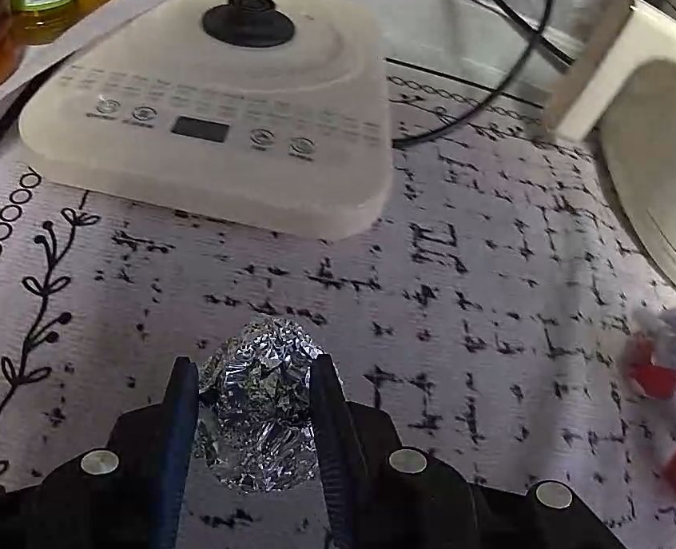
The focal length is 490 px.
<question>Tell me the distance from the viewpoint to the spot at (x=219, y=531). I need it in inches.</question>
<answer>About 5.4 in from the camera.</answer>
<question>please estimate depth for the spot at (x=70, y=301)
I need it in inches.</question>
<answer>Roughly 6.6 in.</answer>
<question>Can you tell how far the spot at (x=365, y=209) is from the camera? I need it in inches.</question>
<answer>Roughly 7.8 in.</answer>
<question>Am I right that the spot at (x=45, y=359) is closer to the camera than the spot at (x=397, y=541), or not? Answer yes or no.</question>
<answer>No</answer>
